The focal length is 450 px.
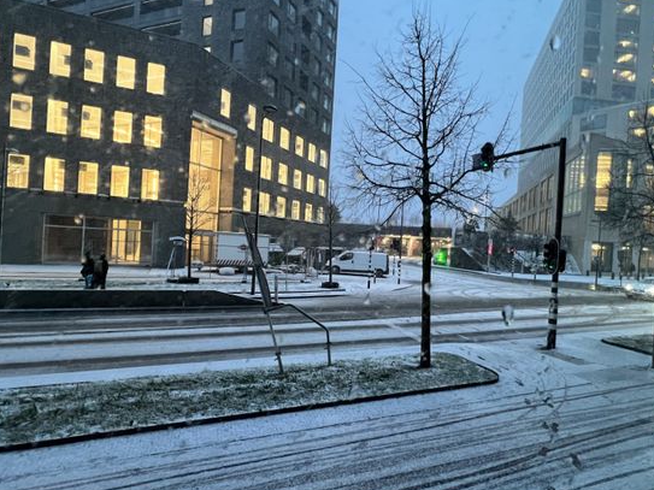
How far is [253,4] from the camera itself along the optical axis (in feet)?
146

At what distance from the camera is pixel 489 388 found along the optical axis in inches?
280

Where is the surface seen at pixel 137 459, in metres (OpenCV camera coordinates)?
(-1.85, 2.12, 4.57)

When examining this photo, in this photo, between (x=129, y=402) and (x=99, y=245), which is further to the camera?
(x=99, y=245)

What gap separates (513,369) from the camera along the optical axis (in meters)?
8.38

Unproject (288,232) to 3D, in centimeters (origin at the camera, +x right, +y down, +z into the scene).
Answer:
(-394, -125, 4745)

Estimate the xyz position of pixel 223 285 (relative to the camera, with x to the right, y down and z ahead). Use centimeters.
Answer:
(-513, 206, 2285)

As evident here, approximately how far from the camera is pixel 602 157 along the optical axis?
5149 cm

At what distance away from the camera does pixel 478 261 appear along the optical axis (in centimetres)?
5172

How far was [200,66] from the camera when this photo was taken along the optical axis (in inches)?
1400

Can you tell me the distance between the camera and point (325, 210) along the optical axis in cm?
5021

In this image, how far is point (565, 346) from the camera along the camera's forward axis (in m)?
10.8

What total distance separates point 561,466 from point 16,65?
123 feet

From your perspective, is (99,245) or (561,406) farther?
(99,245)

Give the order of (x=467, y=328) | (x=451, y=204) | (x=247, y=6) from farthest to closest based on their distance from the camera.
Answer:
(x=247, y=6) > (x=467, y=328) > (x=451, y=204)

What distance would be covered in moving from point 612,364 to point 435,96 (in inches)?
265

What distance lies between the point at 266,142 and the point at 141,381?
132 feet

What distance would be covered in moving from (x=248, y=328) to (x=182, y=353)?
10.4 ft

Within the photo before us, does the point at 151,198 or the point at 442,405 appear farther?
the point at 151,198

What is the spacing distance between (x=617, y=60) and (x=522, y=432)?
88530mm

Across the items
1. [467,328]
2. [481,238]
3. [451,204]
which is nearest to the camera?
[451,204]

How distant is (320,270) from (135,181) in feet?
50.1

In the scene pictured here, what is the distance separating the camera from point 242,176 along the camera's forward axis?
41.1 m
